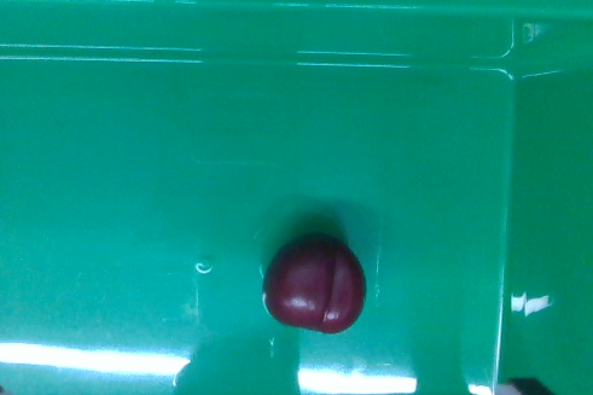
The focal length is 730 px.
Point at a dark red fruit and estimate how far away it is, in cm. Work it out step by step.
Location: (315, 278)
Endpoints: (267, 271), (364, 292)
Span in pixels = sqrt((364 - 267)**2 + (292 - 271)**2) = 99 px
Real span ~ 5.2 cm
Distance from the camera = focal length * real span / span in pixels = 730 * 5.2 / 99 = 38.3 cm
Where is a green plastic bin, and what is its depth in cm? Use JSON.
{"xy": [100, 149], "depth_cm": 40.5}
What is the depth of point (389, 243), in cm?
41.8
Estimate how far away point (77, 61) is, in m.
0.398
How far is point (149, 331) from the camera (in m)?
0.419
